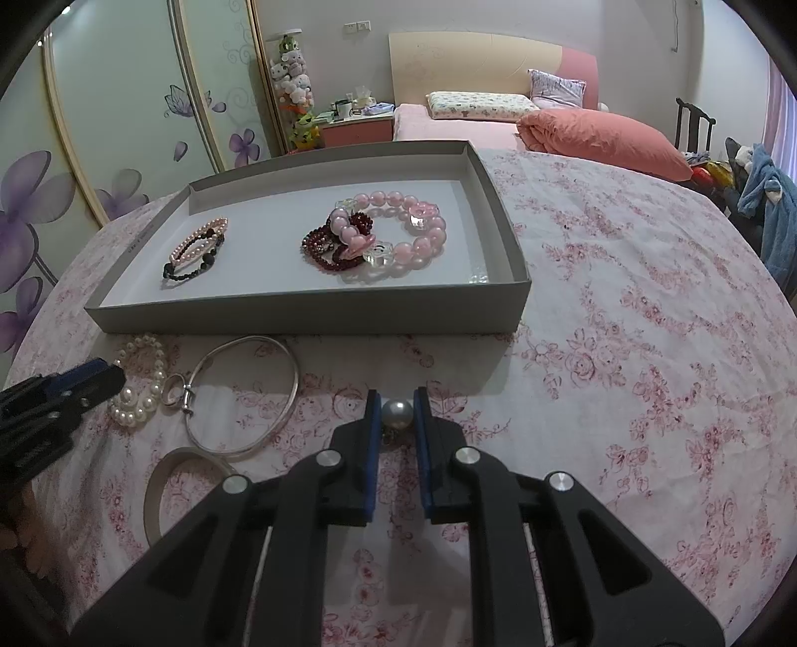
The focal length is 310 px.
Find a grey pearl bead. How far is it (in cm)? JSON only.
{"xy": [397, 412], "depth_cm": 11.9}
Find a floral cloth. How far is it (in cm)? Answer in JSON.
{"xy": [646, 374], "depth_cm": 12.3}
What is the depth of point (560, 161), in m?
0.30
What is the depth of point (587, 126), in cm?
78.8
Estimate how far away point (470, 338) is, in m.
0.15
